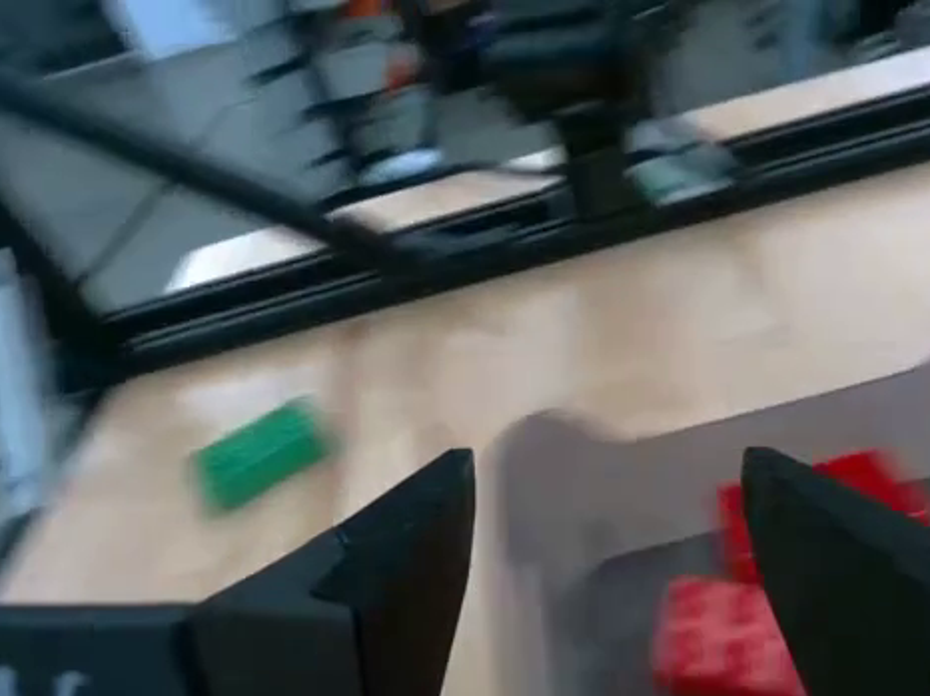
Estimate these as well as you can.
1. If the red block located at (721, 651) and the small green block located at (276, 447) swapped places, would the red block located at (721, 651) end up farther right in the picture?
no
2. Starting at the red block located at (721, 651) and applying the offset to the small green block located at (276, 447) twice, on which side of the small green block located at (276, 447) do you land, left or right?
left
